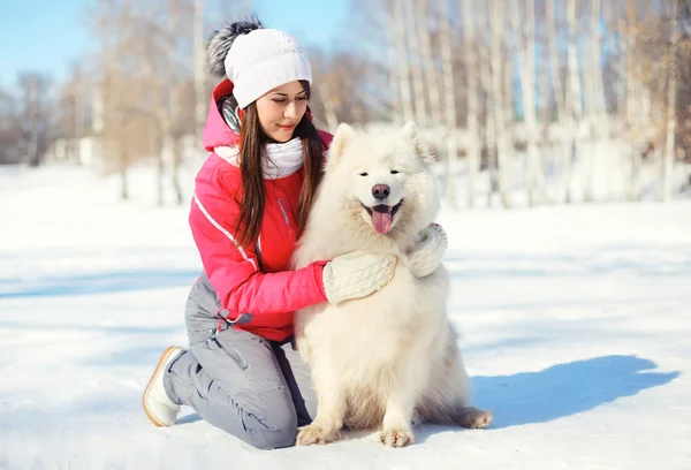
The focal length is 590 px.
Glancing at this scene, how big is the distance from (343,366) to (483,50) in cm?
1669

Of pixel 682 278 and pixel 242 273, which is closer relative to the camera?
pixel 242 273

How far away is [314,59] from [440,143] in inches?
225

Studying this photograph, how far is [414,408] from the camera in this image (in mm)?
2488

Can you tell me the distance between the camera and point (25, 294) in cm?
570

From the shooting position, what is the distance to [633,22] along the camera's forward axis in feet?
55.9

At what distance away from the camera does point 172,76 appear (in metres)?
19.5

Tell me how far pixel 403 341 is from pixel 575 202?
18.0 metres

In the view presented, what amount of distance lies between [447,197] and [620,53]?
6.88 m

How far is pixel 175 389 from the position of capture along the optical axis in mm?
2510

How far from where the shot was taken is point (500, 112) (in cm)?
1636

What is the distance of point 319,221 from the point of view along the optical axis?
2.34m

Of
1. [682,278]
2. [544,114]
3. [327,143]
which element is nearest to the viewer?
[327,143]

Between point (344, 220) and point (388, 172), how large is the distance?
9.8 inches

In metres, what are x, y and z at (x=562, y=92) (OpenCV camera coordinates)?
(7.54, -4.94, 20.64)

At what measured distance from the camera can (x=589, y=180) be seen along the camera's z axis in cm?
1859

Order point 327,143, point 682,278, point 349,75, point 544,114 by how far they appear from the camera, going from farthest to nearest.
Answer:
point 349,75 → point 544,114 → point 682,278 → point 327,143

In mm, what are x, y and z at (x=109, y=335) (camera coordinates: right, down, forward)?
(-1600, 684, 4035)

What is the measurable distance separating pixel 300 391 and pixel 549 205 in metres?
15.8

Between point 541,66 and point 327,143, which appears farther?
point 541,66

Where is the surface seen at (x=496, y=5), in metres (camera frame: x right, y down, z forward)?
(4.14, -6.28, 16.23)

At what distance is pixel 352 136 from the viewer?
93.3 inches

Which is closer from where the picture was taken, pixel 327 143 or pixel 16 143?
pixel 327 143
